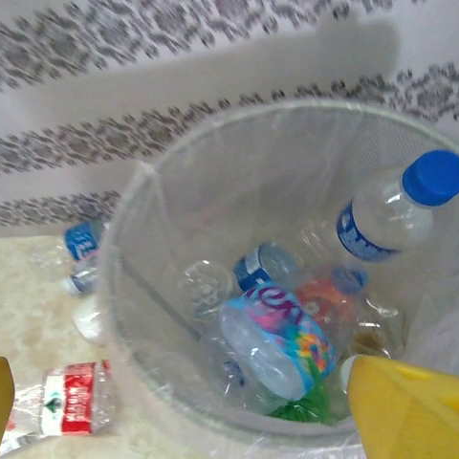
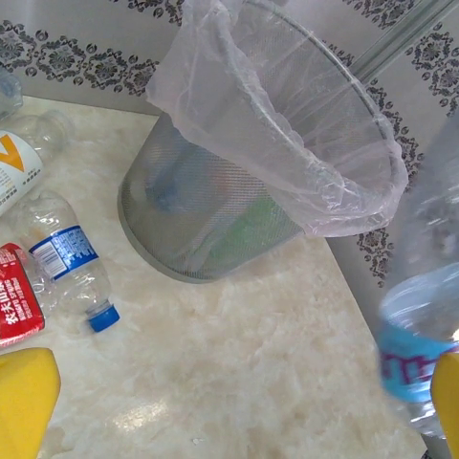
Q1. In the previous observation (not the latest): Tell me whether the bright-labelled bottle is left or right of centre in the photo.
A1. right

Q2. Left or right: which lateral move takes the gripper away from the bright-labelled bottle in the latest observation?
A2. right

